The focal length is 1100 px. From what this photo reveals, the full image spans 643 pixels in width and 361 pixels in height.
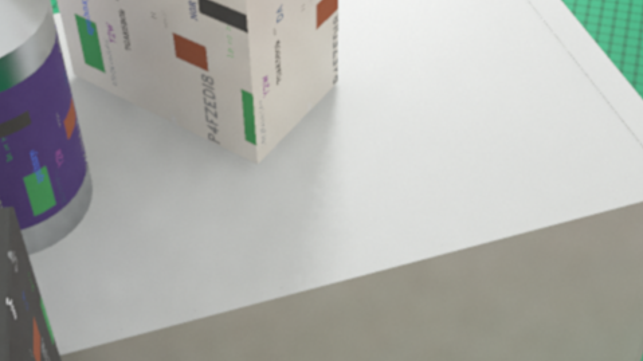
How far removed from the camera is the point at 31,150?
38.4 centimetres

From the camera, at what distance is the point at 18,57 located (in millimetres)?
357

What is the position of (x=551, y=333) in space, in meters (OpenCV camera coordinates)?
(0.098, 0.066, 0.485)

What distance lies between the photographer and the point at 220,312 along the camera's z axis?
0.40m

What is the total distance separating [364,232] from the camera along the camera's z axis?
425mm

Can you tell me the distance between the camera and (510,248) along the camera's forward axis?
1.410 feet

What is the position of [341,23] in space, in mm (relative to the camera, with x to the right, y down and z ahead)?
(9, -73, 512)

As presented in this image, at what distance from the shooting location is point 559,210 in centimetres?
43.3

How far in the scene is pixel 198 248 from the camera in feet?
1.38

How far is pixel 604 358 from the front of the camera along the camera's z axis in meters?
0.52

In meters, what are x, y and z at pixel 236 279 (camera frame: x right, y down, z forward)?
(-0.032, 0.037, 0.410)

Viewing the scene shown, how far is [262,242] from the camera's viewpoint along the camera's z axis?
42.2 centimetres
